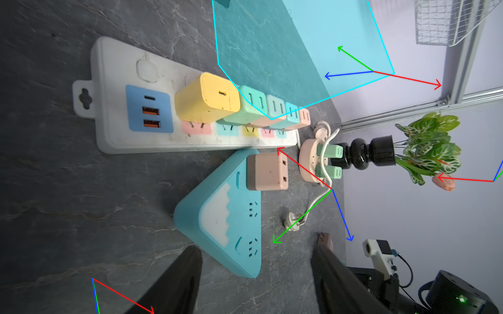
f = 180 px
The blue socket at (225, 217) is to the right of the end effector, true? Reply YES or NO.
NO.
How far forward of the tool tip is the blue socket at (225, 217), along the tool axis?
0.06 meters.
